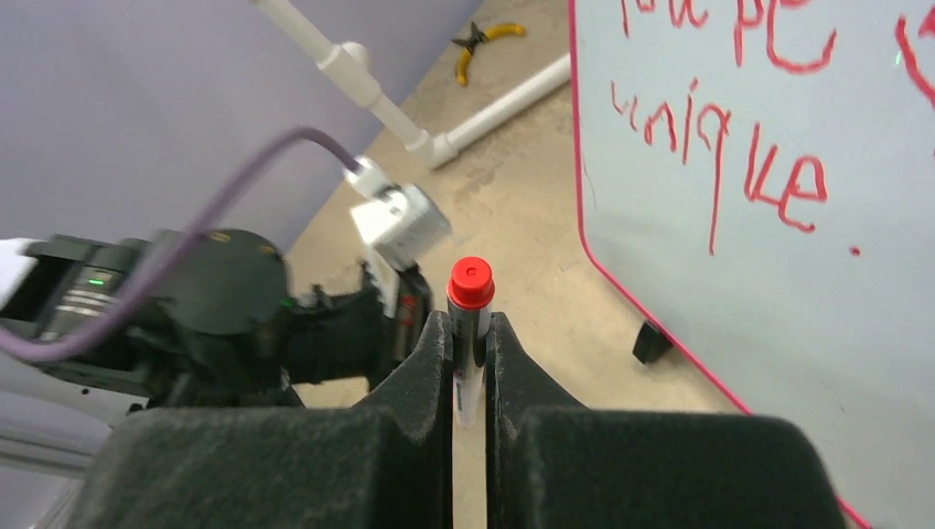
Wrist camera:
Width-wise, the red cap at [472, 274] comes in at 1 cm.
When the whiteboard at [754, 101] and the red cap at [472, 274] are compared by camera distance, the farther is the whiteboard.
